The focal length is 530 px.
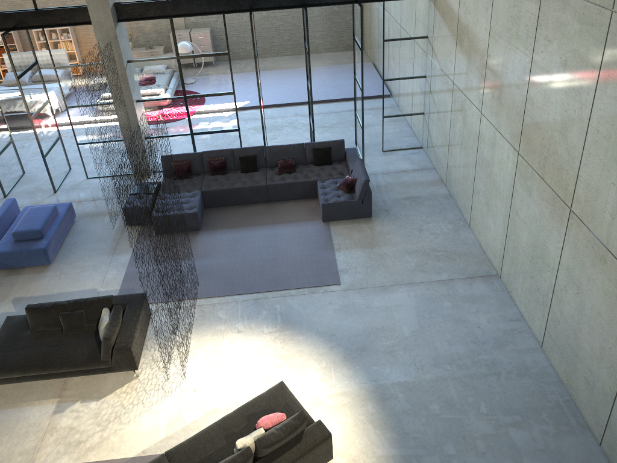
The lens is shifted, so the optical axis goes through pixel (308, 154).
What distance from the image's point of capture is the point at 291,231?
9868mm

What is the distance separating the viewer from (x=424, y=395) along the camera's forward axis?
6.67 m

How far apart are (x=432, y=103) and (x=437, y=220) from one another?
2.75m

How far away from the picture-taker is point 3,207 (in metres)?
10.1

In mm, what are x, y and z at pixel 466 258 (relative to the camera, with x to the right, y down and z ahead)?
(2657, 1755, 8917)

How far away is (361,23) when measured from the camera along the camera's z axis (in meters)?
10.4

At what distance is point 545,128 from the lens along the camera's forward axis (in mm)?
6538

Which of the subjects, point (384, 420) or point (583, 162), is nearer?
point (583, 162)

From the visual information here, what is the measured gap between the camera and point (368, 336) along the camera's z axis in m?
7.56

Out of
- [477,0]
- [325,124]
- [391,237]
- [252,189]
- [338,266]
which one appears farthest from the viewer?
[325,124]

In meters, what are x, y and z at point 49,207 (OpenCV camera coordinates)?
(-4.91, 1.01, 10.00)

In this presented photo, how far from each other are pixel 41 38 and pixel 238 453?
54.4ft

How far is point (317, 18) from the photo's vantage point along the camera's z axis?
61.5ft

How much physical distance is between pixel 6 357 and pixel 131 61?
19.8ft

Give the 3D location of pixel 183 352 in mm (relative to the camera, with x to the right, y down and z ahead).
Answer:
(-1775, 2812, 7507)

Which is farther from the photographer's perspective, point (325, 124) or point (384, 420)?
point (325, 124)

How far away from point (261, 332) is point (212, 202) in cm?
357

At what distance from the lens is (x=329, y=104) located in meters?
15.1

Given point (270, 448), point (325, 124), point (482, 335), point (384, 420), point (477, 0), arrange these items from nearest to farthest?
point (270, 448) → point (384, 420) → point (482, 335) → point (477, 0) → point (325, 124)

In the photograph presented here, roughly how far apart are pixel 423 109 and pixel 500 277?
4.68 meters

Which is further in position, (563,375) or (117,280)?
(117,280)

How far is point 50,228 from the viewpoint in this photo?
383 inches

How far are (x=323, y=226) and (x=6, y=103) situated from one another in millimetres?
10413
